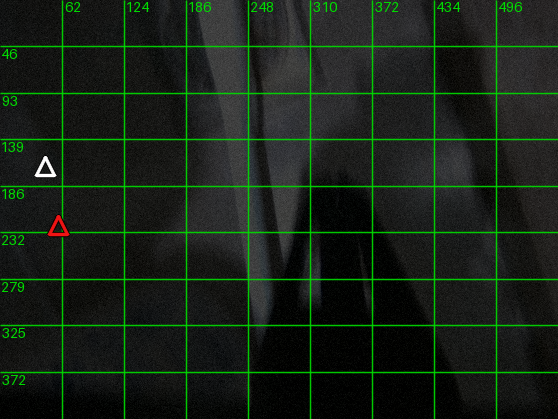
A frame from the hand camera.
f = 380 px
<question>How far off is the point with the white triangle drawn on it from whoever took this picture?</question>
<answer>27.9cm</answer>
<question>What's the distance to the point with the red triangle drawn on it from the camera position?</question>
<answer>28.2cm</answer>
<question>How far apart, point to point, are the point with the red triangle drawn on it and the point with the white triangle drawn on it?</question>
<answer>4.3cm</answer>
